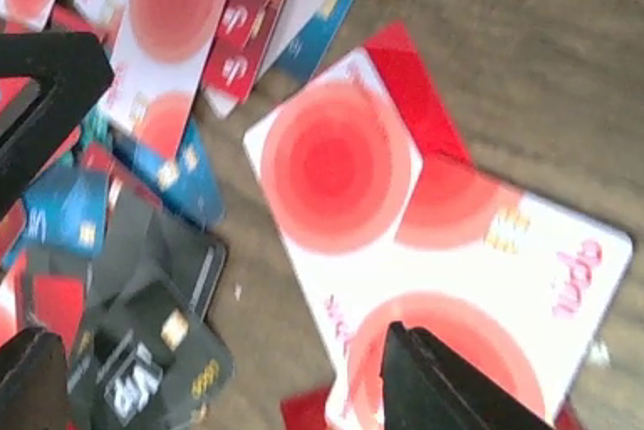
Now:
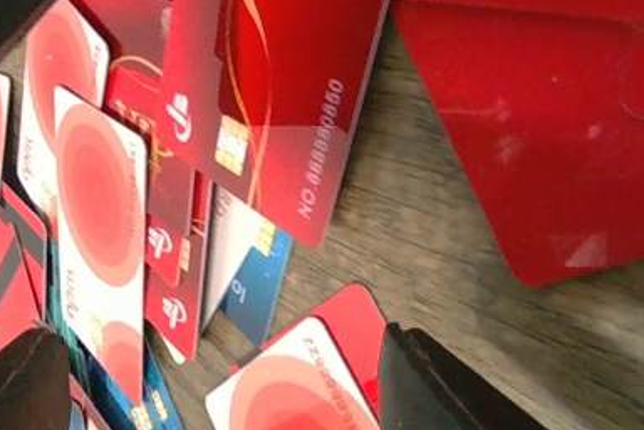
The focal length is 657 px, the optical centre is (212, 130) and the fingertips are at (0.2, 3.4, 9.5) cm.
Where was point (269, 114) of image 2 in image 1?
out of view
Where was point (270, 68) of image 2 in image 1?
out of view
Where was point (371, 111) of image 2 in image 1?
out of view
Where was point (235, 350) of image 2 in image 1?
[280, 93]
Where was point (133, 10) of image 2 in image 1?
out of view
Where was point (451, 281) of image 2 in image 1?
[465, 5]
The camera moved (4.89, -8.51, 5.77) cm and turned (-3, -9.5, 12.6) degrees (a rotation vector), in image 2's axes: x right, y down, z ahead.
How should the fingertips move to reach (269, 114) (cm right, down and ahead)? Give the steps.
Same point in image 1: out of view, so can't triangulate
Depth ≈ 12.9 cm
Right of the camera = (x − centre x) × depth ÷ focal length = (269 − 212) × 12.9 ÷ 657 = 1.1 cm
Down from the camera = (y − centre y) × depth ÷ focal length = (114 − 130) × 12.9 ÷ 657 = -0.3 cm
Offset = (right, down, depth) − fingertips = (1.1, -0.3, 12.9) − (0.2, 3.4, 9.5) = (0.9, -3.7, 3.4) cm
Between the fingers? no
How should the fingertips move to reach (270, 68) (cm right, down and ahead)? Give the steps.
Same point in image 1: out of view, so can't triangulate
Depth ≈ 12.7 cm
Right of the camera = (x − centre x) × depth ÷ focal length = (270 − 212) × 12.7 ÷ 657 = 1.1 cm
Down from the camera = (y − centre y) × depth ÷ focal length = (68 − 130) × 12.7 ÷ 657 = -1.2 cm
Offset = (right, down, depth) − fingertips = (1.1, -1.2, 12.7) − (0.2, 3.4, 9.5) = (0.9, -4.6, 3.2) cm
Between the fingers? no
